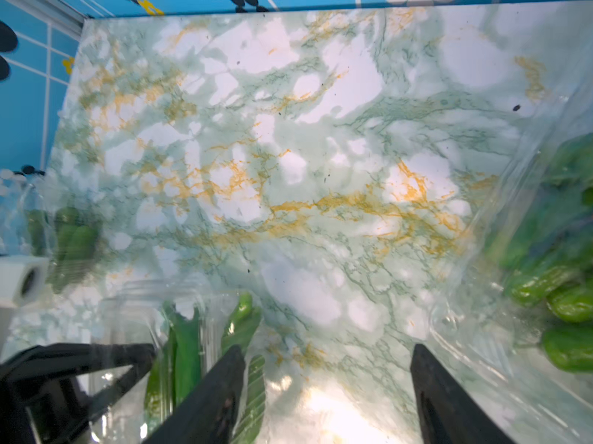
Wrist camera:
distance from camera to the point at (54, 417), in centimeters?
From the viewpoint of this photo, the point at (54, 417) is 19.8cm away.
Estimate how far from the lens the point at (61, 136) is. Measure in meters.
The camera sees the point at (61, 136) at a depth of 0.458m.
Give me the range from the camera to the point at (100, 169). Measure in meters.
The distance from the camera to the point at (100, 169) is 0.392m.
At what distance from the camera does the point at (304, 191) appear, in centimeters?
Relative to the camera, the point at (304, 191) sits at a depth of 22.5cm.
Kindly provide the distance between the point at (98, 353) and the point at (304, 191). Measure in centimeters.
The distance separating the point at (98, 353) and the point at (304, 191) is roughly 20.7cm.
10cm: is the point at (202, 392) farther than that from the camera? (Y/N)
N
